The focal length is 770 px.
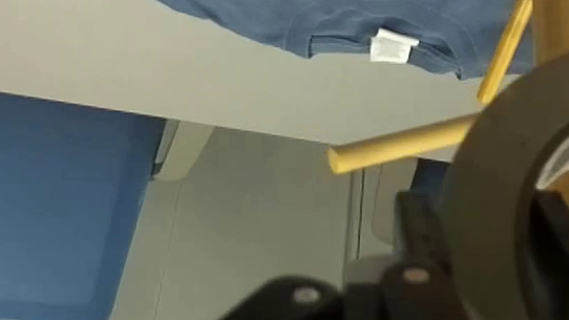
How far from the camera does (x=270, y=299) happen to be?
12.0 centimetres

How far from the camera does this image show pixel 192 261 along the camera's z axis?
1.739 metres

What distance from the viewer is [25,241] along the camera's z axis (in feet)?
3.301

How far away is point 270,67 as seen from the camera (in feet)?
2.294

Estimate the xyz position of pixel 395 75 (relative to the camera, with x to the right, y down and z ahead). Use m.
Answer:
(0.099, -0.076, 0.681)

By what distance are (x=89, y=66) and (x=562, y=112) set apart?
63.1cm

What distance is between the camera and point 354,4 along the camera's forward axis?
59.4 centimetres

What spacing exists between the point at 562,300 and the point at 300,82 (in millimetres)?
583

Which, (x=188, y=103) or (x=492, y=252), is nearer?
(x=492, y=252)

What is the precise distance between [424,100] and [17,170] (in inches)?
21.98

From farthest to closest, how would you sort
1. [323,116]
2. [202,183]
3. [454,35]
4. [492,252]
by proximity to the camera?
[202,183] > [323,116] > [454,35] > [492,252]

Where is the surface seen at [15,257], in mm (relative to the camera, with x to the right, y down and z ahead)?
(-340, 123, 1002)

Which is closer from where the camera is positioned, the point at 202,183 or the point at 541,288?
the point at 541,288

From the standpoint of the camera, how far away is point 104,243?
3.380 feet

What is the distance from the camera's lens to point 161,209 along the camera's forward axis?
5.815 feet

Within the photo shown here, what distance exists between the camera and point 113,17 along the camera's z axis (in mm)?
662

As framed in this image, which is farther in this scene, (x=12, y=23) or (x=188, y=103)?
(x=188, y=103)

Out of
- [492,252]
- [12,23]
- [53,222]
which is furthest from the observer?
[53,222]

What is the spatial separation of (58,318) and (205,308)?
0.710 metres

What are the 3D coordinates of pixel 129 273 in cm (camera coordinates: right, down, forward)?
(-33.7, 24.8, 171.7)

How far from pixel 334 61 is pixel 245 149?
1182mm

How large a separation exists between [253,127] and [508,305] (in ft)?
2.210

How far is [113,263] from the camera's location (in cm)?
104.5
